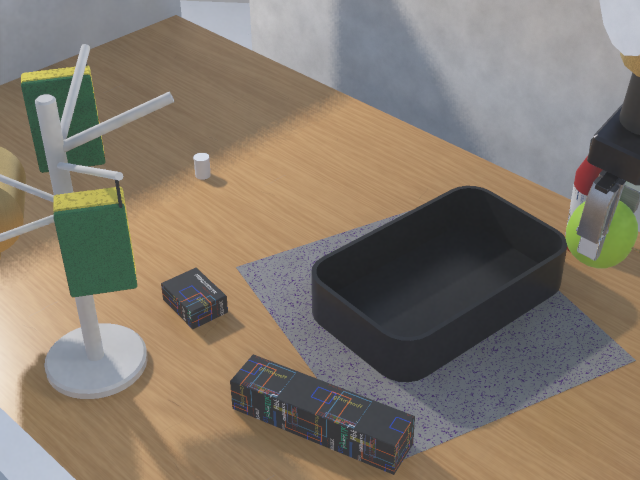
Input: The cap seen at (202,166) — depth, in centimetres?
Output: 140.3 centimeters
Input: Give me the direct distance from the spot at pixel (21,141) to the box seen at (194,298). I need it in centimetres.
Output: 48.7 centimeters
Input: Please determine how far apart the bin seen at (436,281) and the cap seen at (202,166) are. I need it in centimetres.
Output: 37.7 centimeters
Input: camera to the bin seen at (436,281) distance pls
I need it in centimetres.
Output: 122.9 centimeters
